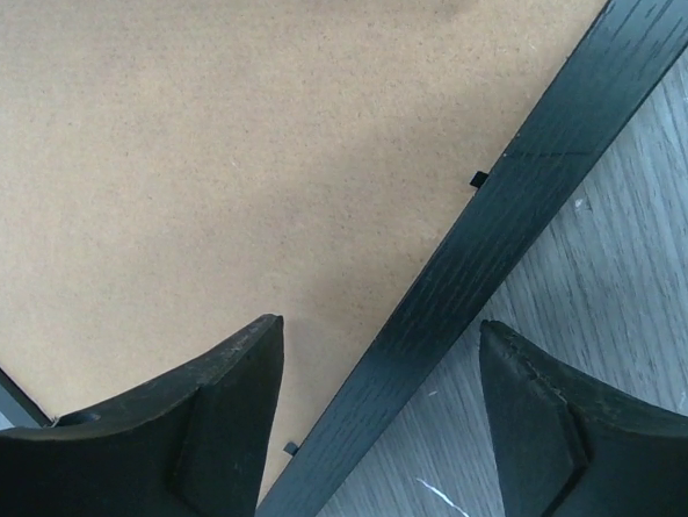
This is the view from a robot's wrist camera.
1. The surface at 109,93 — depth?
178 millimetres
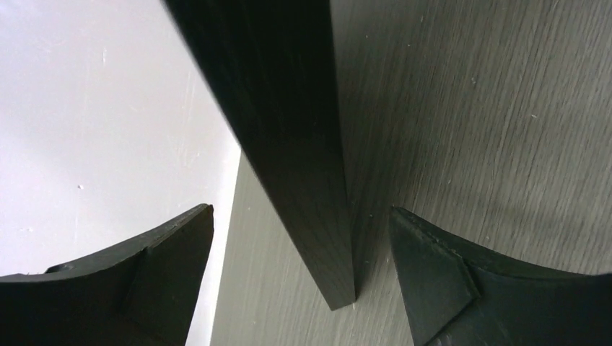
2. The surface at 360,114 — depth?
304 millimetres
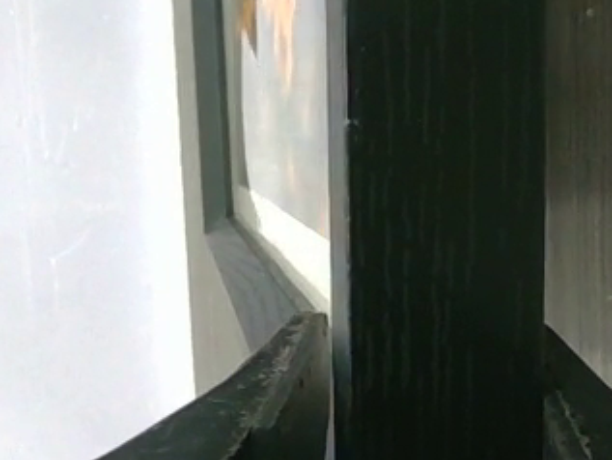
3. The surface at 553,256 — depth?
294 millimetres
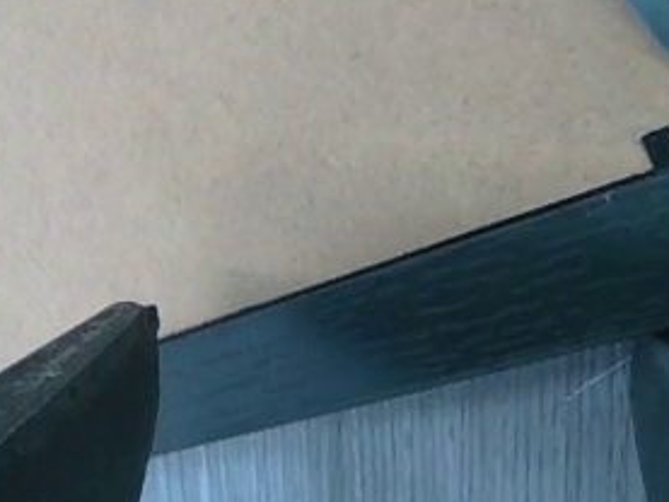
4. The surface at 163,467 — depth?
219 millimetres
